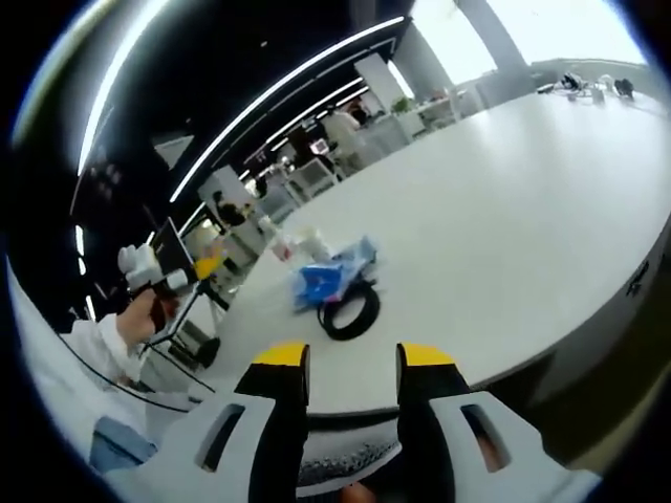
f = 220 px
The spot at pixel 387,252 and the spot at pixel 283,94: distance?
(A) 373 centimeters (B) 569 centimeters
B
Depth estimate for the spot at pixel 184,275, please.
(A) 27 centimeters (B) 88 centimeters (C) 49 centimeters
A
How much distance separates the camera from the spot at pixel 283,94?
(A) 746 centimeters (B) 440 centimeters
B
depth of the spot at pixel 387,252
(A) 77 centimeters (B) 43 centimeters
B
